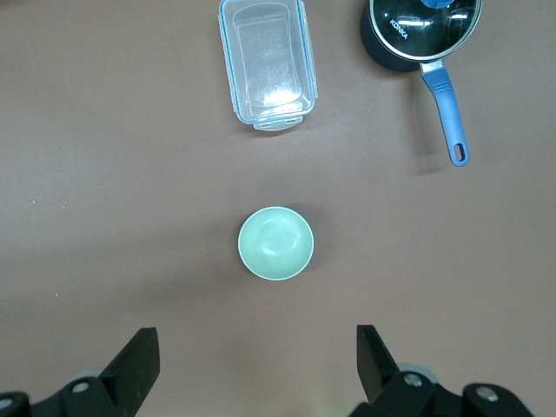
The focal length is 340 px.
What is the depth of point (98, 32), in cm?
60.1
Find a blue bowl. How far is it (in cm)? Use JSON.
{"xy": [274, 242], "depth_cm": 63.0}
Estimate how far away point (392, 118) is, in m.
0.605
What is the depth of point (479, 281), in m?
0.636
